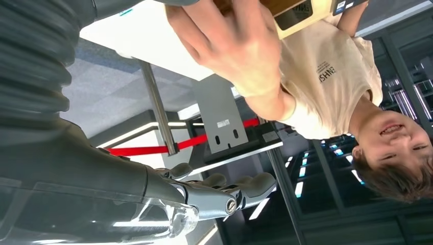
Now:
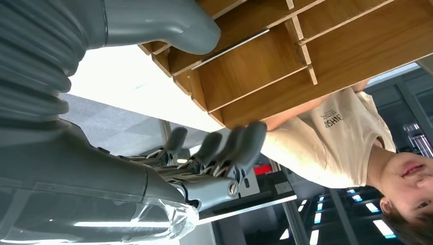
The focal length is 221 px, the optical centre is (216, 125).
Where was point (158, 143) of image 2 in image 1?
[145, 107]
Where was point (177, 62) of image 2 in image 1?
out of view
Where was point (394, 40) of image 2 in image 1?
out of view
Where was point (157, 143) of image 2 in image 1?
[145, 106]
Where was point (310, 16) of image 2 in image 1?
out of view
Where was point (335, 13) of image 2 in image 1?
out of view
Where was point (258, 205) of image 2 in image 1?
[245, 154]
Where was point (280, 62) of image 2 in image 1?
out of view
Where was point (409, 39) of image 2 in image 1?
out of view
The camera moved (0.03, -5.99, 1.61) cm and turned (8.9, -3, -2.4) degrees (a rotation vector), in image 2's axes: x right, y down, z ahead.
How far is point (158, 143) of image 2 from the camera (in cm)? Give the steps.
Same point in image 1: (145, 107)
Lens distortion: small
Without the rotation = (145, 107) rotated by (-8.9, 3, 2.4) degrees = (158, 139)
Shift in y = 139 − 143 = -4 px, too small to triangulate
Estimated depth ≈ 301.6 cm
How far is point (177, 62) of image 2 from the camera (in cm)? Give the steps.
Same point in image 1: out of view, so can't triangulate
Estimated depth ≈ 17.5 cm
